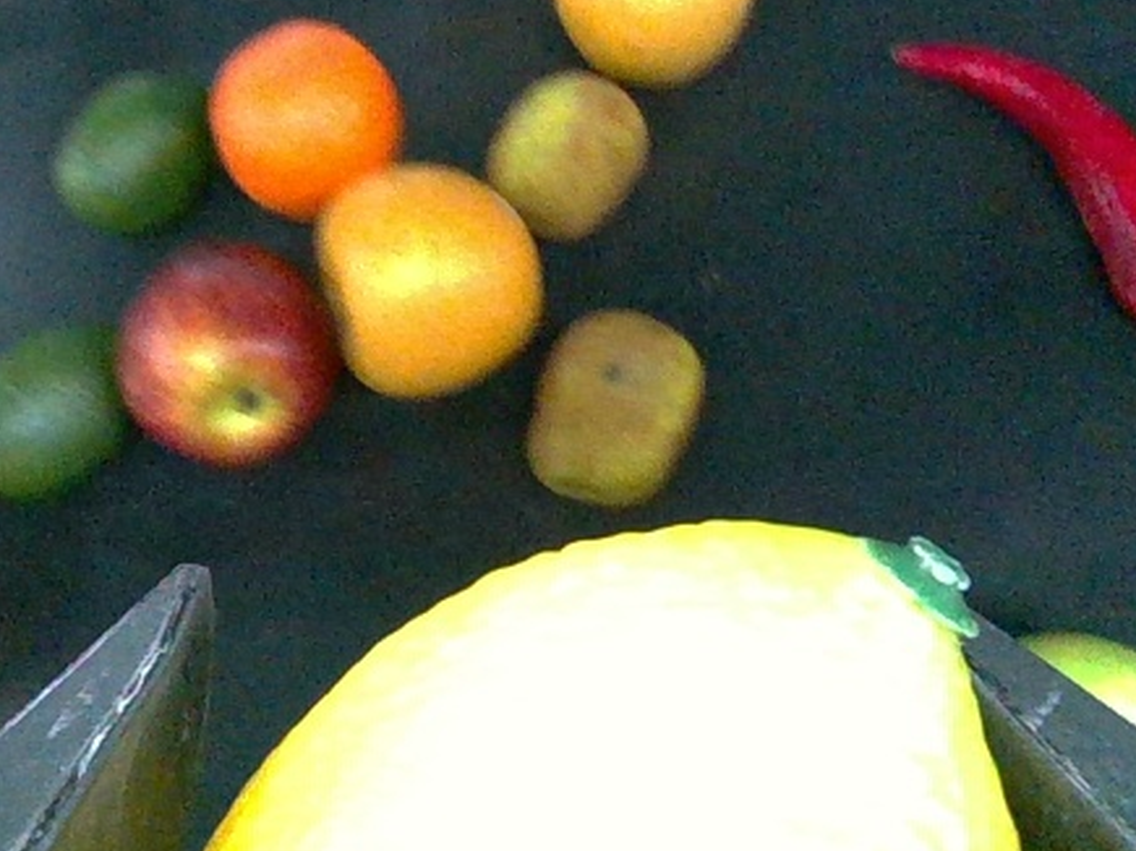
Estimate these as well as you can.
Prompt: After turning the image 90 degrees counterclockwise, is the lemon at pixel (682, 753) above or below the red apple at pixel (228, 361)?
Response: above

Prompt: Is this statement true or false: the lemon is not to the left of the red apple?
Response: true

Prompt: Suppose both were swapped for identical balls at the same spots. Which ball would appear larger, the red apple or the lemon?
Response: the lemon

